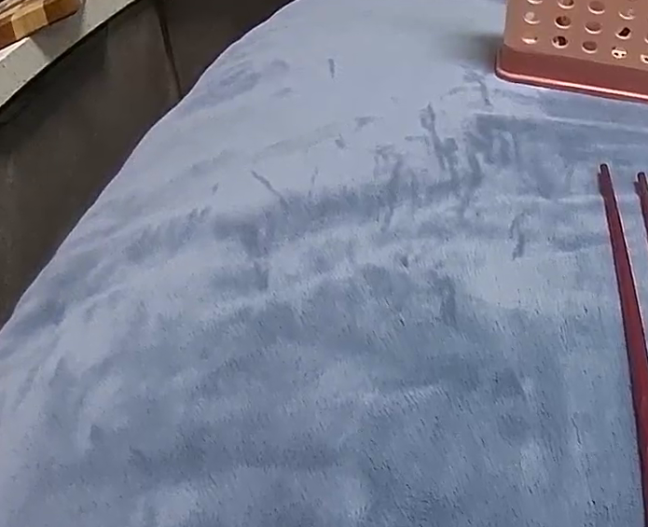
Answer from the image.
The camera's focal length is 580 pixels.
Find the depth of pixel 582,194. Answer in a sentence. Pixel 582,194 lies at roughly 254 mm from the camera.
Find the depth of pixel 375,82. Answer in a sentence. Pixel 375,82 lies at roughly 364 mm from the camera.
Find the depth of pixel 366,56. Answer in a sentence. Pixel 366,56 lies at roughly 403 mm from the camera.
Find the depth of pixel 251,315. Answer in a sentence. Pixel 251,315 lies at roughly 219 mm from the camera.
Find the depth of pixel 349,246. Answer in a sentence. Pixel 349,246 lies at roughly 242 mm from the camera.
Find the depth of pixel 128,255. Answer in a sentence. Pixel 128,255 lies at roughly 267 mm from the camera.
